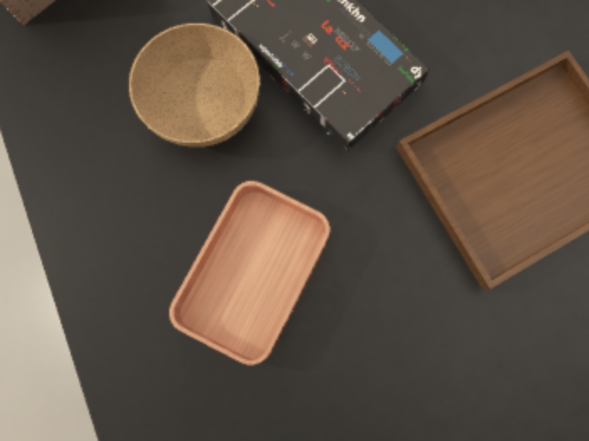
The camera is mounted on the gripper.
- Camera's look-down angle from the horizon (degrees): 79
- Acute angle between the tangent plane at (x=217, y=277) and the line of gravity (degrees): 90
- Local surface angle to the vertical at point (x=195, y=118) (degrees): 90
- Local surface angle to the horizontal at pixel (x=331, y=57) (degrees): 0
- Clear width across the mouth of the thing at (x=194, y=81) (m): 0.081
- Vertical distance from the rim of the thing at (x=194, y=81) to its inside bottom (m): 0.026
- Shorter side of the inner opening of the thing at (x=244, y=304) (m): 0.062
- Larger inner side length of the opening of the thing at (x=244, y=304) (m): 0.098
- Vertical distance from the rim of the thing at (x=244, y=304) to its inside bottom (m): 0.019
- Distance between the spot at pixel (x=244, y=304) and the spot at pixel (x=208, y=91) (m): 0.148
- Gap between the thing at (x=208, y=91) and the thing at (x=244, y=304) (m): 0.031
